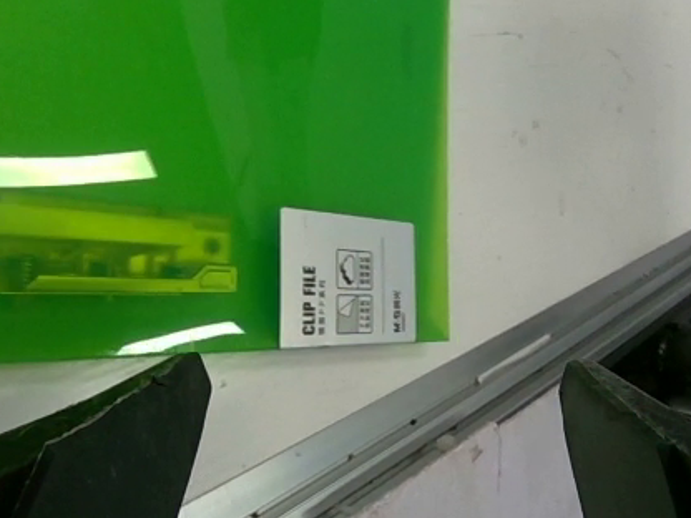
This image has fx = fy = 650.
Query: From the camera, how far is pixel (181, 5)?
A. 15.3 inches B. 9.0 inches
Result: B
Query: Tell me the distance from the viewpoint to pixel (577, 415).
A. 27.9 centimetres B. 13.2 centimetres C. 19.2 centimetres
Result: B
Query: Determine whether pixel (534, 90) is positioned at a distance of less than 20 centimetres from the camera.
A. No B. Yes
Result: A
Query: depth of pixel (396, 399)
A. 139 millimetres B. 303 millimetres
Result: B
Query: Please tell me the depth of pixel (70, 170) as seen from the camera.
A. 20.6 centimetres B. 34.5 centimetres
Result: A
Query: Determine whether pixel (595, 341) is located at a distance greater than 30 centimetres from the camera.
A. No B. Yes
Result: B
